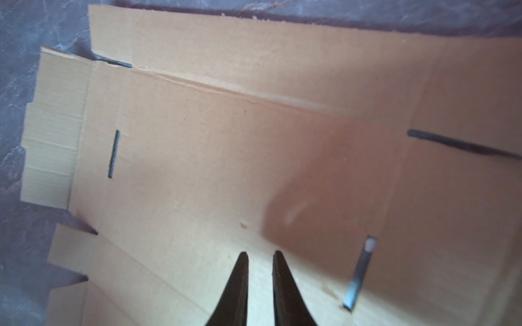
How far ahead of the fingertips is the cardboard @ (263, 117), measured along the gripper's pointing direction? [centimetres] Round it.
4 centimetres.
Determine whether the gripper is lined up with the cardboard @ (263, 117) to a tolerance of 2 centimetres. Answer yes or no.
No.
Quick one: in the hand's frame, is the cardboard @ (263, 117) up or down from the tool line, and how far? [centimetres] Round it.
Up by 6 centimetres.
